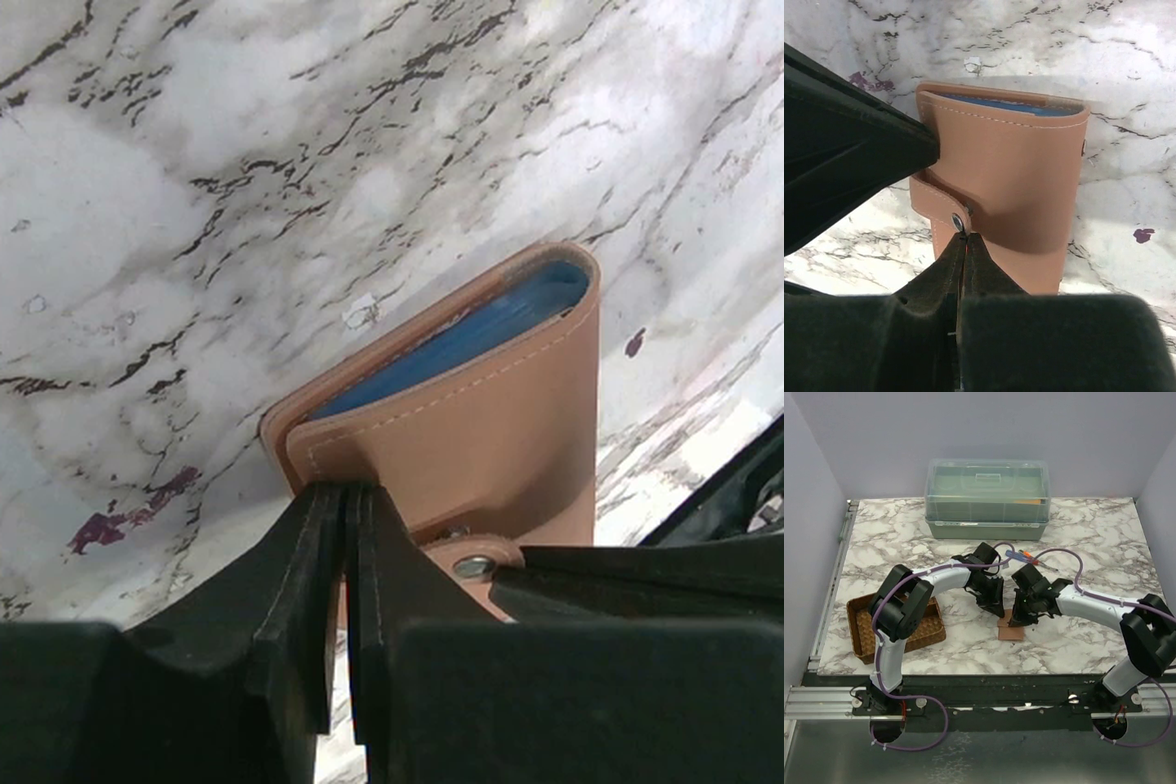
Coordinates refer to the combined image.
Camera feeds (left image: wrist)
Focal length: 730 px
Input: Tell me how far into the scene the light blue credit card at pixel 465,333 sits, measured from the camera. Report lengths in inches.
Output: 5.7
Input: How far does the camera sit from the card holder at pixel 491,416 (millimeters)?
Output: 148
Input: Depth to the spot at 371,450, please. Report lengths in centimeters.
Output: 14.0
